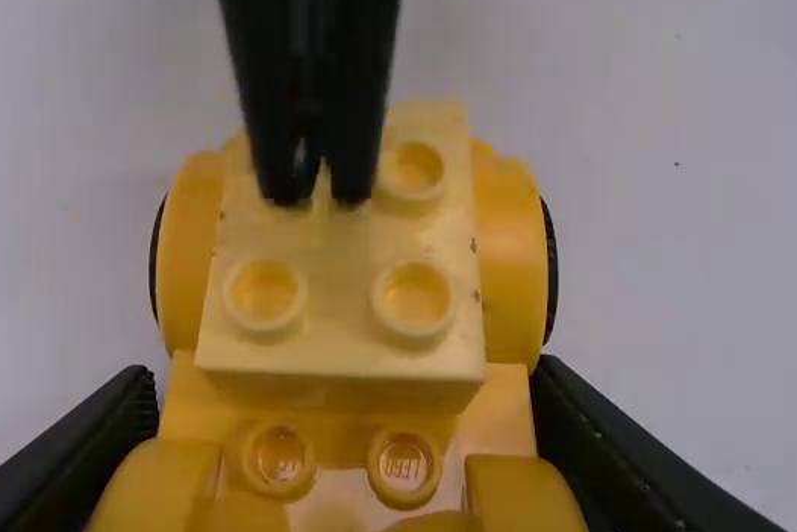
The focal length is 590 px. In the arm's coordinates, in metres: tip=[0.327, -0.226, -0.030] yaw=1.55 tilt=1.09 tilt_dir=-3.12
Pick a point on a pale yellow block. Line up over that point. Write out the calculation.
Pale yellow block: at (340, 319)
Going straight down, the gripper lands at: (338, 394)
Offset right in the image ≈ 0.002 m
Offset up in the image ≈ -0.001 m
Image right, in the arm's axes = (cos(yaw), sin(yaw)) = (cos(1.55), sin(1.55)) = (0.021, 1.000)
Image up, in the arm's axes = (-sin(yaw), cos(yaw)) = (-1.000, 0.021)
Move = offset right × image right + offset up × image up = 0.002 × (0.021, 1.000) + (-0.001) × (-1.000, 0.021) = (0.001, 0.002) m
Target = tip + move = (0.327, -0.226) + (0.001, 0.002) = (0.328, -0.224) m
Distance to move = √(0.001² + 0.002²) = 0.002 m
Lined up already (within 0.02 m)? 0.002 < 0.02, so yes
